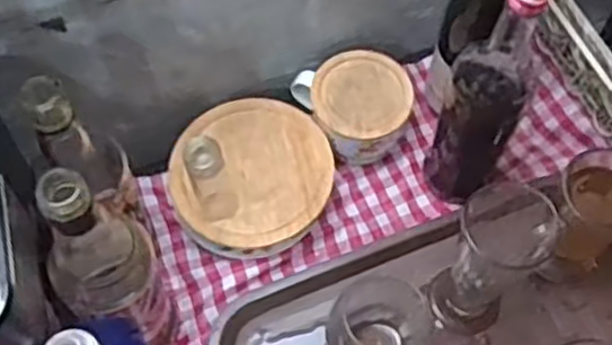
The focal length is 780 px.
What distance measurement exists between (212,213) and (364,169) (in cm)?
17.2

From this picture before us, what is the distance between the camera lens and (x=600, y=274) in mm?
736

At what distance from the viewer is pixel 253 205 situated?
721 millimetres

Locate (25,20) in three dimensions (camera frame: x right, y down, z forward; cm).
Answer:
(-21.1, -11.4, 58.5)

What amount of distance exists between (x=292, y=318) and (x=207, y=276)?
8.9 cm

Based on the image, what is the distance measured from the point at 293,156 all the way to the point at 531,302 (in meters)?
0.265

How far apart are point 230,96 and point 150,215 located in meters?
0.143

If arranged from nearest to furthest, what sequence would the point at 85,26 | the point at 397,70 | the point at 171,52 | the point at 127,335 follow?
the point at 127,335 < the point at 85,26 < the point at 171,52 < the point at 397,70

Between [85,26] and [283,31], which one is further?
[283,31]

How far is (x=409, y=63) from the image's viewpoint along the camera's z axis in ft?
2.802

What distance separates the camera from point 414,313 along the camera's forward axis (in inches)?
28.23

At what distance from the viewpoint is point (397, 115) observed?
742mm

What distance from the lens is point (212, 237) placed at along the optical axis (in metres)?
0.708

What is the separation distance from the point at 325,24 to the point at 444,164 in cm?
18.0

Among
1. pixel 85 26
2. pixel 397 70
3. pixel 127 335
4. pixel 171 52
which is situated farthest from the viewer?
pixel 397 70

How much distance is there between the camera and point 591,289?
2.409 ft

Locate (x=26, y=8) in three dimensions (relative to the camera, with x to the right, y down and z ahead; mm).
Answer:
(-207, -122, 577)

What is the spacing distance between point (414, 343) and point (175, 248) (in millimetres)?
242

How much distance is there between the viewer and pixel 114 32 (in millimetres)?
636

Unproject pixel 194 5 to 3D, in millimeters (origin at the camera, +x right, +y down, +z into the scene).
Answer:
(-94, -141, 655)

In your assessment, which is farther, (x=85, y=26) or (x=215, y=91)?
(x=215, y=91)

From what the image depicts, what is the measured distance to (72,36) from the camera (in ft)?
2.033

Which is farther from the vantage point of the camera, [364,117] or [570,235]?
[364,117]
